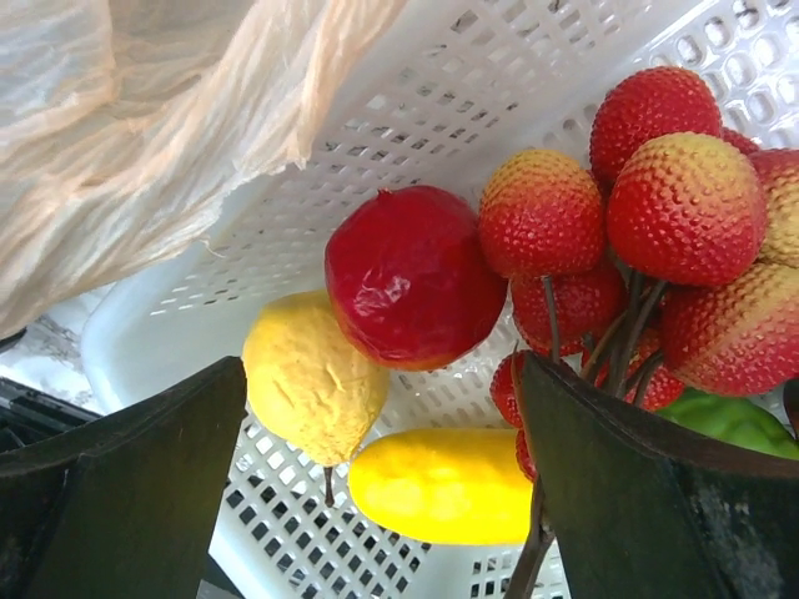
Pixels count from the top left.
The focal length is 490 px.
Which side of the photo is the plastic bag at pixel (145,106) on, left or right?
Left.

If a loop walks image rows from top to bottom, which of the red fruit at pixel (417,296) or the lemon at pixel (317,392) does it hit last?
The lemon.

